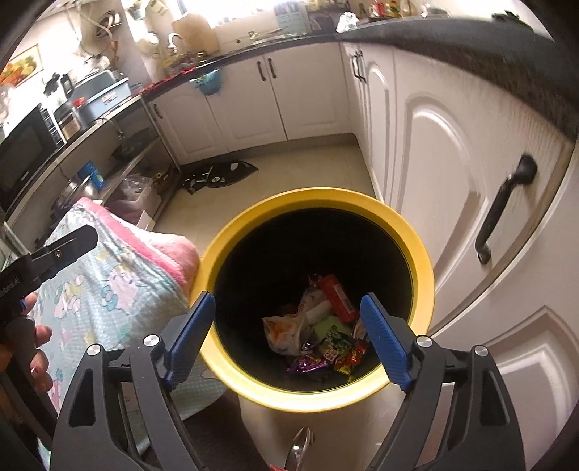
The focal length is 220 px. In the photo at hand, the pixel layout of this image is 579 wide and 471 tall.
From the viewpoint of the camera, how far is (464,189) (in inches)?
7.65

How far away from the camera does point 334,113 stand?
114.1 centimetres

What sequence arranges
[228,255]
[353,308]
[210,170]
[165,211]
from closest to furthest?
[228,255] < [353,308] < [165,211] < [210,170]

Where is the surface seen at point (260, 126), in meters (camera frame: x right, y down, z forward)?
(-0.171, -0.696, 1.258)

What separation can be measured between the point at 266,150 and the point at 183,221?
0.705 m

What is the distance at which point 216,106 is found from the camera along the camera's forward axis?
1143mm

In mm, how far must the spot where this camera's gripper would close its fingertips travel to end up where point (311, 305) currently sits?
275

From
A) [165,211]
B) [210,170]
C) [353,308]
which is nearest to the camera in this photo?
[353,308]

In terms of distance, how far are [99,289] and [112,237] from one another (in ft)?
0.320

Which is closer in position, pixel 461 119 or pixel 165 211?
pixel 461 119

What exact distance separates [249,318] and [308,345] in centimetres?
11.6

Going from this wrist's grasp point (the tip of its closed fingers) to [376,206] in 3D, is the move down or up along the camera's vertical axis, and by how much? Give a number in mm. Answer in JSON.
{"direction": "up", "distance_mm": 76}

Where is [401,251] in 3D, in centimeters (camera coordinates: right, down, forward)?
(13.2, 1.6, 23.3)

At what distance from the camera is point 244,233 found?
0.990 feet

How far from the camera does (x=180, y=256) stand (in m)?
0.237

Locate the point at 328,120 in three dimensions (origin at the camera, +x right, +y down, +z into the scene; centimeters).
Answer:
(24.2, -70.2, 118.9)

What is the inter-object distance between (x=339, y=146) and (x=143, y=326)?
1.418 meters

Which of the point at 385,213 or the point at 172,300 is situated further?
the point at 385,213

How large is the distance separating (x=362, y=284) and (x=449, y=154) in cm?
24.8

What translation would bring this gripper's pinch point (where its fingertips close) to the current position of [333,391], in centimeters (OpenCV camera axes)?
(3.7, 9.2, 2.1)

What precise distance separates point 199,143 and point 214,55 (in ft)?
2.594

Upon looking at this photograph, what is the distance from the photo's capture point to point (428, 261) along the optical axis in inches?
7.70

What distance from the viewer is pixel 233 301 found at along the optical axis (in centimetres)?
29.1

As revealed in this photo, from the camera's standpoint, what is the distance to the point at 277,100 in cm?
111.2

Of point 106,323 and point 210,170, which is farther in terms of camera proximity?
point 210,170

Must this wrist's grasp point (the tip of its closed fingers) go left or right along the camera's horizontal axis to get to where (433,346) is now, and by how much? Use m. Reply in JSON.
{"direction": "right", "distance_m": 0.055}

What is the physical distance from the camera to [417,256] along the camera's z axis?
0.207 metres
